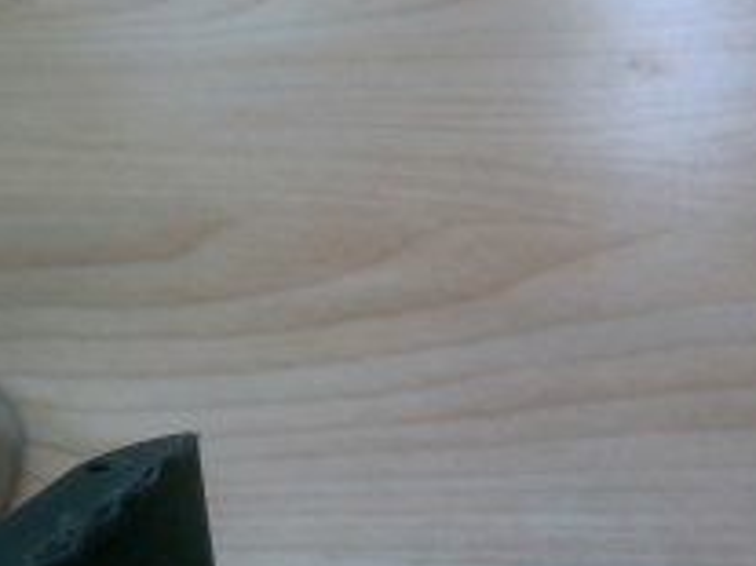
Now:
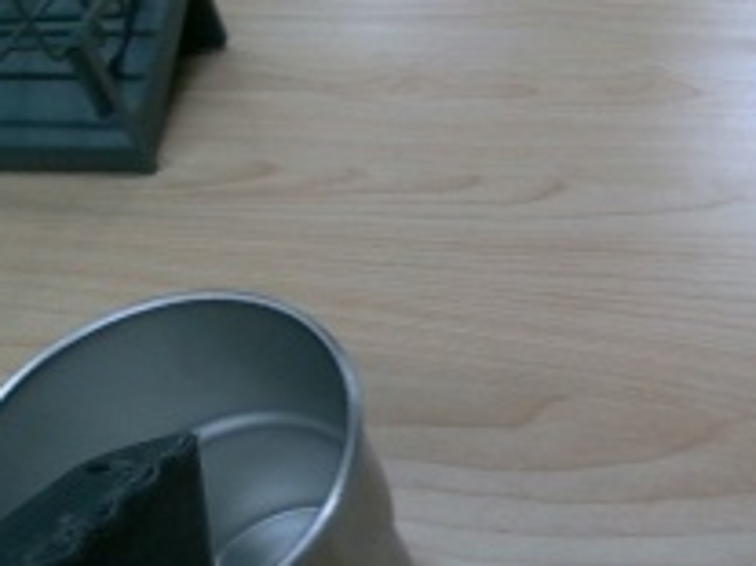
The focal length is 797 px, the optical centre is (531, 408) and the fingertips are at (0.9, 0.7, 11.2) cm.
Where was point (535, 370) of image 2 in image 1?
[202, 195]
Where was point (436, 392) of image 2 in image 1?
[79, 229]
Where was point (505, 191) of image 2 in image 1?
[197, 7]
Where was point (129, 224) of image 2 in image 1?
out of view
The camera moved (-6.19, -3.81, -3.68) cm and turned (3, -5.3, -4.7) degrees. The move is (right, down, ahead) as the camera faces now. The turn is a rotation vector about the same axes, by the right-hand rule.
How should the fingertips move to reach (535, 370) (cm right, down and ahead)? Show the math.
Match in image 1: (202, 195)
Lens distortion: small
Without the rotation = (202, 195) rotated by (-3, 5.3, 4.7) degrees = (305, 223)
Parallax in x = 305 − 535 = -230 px
Pixels from centre = 305 − 531 = -226 px
Depth = (focal length × move right − pixels from centre × move ahead) ÷ parallax = (797 × (-6.19) − (-226) × (-3.68)) ÷ (-230) = (-4933.43 − 831.68) ÷ (-230) = -5765.11 ÷ (-230) = 25.1 cm
Right of the camera = (x − centre x) × depth ÷ focal length = (535 − 531) × 25.1 ÷ 797 = 0.1 cm
Down from the camera = (y − centre y) × depth ÷ focal length = (370 − 408) × 25.1 ÷ 797 = -1.2 cm
From the fingertips = (right, down, depth) − fingertips = (0.1, -1.2, 25.1) − (0.9, 0.7, 11.2) = (-0.8, -1.9, 13.9) cm
Is that point where the fingertips would close? no
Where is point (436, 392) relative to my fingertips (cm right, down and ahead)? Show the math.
Match in image 1: (79, 229)
Lens distortion: small
Without the rotation = (79, 229) rotated by (-3, 5.3, 4.7) degrees = (189, 248)
Parallax in x = 189 − 436 = -247 px
Pixels from centre = 189 − 531 = -342 px
Depth = (focal length × move right − pixels from centre × move ahead) ÷ parallax = (797 × (-6.19) − (-342) × (-3.68)) ÷ (-247) = (-4933.43 − 1258.56) ÷ (-247) = -6191.99 ÷ (-247) = 25.1 cm
Right of the camera = (x − centre x) × depth ÷ focal length = (436 − 531) × 25.1 ÷ 797 = -3.0 cm
Down from the camera = (y − centre y) × depth ÷ focal length = (392 − 408) × 25.1 ÷ 797 = -0.5 cm
From the fingertips = (right, down, depth) − fingertips = (-3.0, -0.5, 25.1) − (0.9, 0.7, 11.2) = (-3.9, -1.2, 13.9) cm
Is that point where the fingertips would close? no
